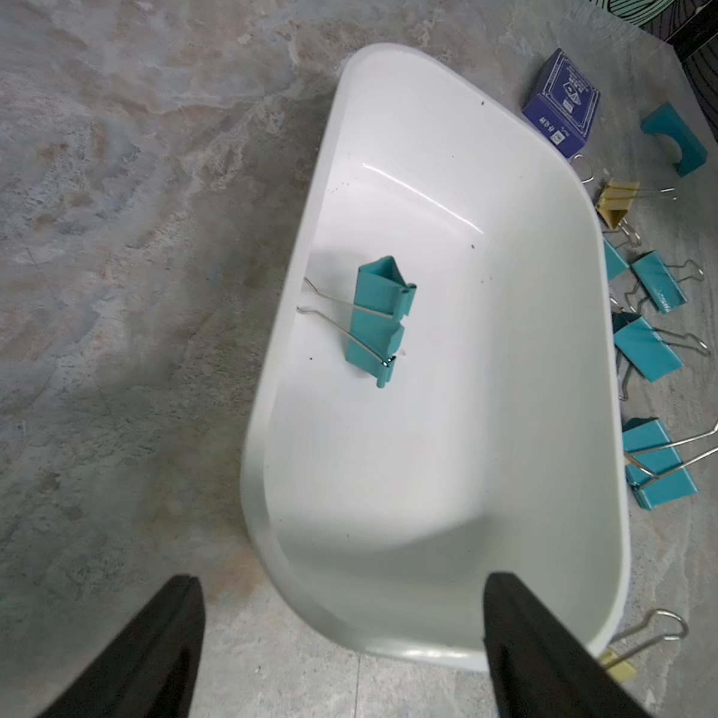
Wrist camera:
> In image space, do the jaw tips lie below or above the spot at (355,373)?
Below.
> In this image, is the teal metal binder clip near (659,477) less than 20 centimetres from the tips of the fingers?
No.
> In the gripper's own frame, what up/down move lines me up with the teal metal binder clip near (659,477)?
9.6 centimetres down.
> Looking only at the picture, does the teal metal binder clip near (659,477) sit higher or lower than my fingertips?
Higher.
